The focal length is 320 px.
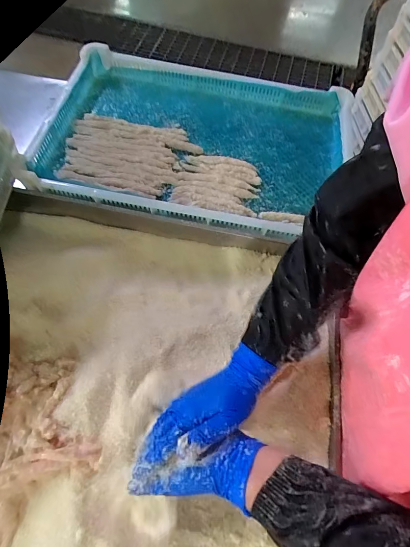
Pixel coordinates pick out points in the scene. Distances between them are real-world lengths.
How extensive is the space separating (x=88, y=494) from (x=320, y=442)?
295 mm

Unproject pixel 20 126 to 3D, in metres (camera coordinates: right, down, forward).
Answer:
(-0.400, -0.317, 0.701)

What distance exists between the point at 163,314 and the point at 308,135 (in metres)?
0.477

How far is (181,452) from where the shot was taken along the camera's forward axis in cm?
33.5

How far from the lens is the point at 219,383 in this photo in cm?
39.7

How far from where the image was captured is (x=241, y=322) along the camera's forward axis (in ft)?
1.682

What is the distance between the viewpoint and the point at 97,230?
0.595 metres

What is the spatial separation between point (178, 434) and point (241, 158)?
50.8 cm

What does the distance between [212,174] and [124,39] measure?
2.158 m

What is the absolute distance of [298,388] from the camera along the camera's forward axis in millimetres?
461

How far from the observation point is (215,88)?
0.702m

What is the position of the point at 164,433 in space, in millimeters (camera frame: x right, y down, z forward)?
(-46, 183, 369)

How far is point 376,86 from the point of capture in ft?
3.236

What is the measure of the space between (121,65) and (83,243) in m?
0.417

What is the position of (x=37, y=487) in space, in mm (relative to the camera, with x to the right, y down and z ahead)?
(-210, 268, 407)

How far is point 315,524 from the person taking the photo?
0.880 ft

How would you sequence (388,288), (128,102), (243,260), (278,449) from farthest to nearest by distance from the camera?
(128,102)
(243,260)
(278,449)
(388,288)

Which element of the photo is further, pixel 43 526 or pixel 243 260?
pixel 243 260

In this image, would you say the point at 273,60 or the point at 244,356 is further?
the point at 273,60

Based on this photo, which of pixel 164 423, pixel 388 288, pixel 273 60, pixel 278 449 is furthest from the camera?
pixel 273 60

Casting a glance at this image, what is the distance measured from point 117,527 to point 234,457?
177 millimetres

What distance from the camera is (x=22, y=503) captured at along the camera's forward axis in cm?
41.0

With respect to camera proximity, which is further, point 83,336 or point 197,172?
point 197,172
